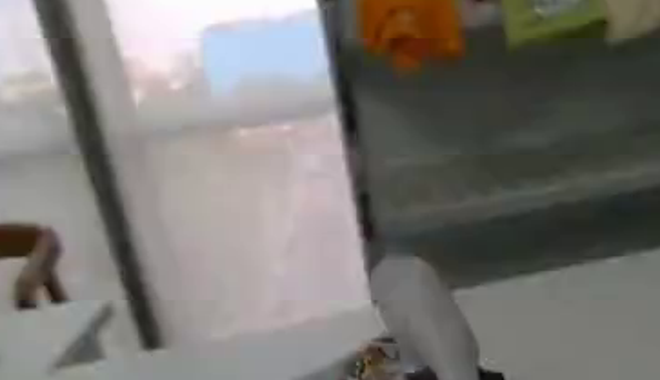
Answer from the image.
Say the depth of the point at (13, 110). Roughly is fine.
=> Its depth is about 1.8 meters.
what is distance of the point at (597, 79) to the camera
Roughly is fine.
=> Its depth is about 1.5 meters.
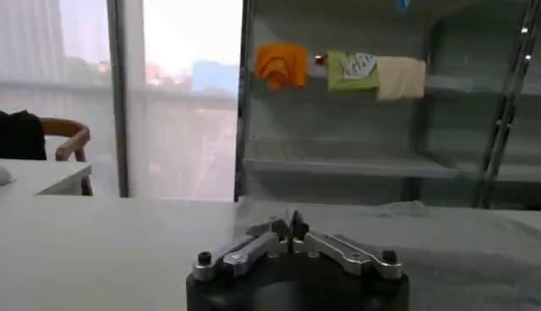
Say the depth of the point at (7, 144). Roughly is fine.
=> Its depth is about 1.3 meters.
what is distance of the point at (442, 129) to the camera
Roughly is fine.
=> Its depth is about 1.3 meters.
